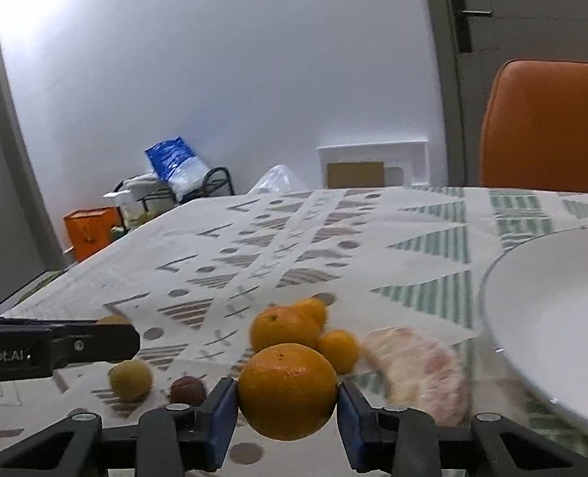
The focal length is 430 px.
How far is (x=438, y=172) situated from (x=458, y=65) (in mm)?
445

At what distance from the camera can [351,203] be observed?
51.3 centimetres

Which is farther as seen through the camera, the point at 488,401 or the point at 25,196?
the point at 25,196

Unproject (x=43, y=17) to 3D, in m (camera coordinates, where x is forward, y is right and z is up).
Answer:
(2.098, -1.531, 1.422)

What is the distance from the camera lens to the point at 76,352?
156 millimetres

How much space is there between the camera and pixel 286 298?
0.326m

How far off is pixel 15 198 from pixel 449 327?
9.521 ft

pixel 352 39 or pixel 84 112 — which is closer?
pixel 352 39

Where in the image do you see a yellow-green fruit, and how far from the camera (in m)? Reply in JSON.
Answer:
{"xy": [129, 378], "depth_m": 0.246}

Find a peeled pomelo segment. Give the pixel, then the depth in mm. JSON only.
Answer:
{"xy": [422, 372], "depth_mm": 211}

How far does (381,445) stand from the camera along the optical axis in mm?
88

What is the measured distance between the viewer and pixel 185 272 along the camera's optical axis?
0.404 metres

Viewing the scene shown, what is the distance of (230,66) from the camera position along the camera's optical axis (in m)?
1.837

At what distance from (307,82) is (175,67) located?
679 millimetres

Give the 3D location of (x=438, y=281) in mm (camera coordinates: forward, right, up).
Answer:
(310, 109, -31)

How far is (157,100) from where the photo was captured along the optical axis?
2.053 metres

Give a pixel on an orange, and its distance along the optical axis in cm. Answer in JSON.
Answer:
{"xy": [286, 392], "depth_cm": 11.5}

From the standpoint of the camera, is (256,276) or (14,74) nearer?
(256,276)

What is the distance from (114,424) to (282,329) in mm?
121

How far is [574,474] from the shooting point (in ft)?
0.179

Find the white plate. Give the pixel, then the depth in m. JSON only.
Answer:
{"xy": [567, 297], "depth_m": 0.247}
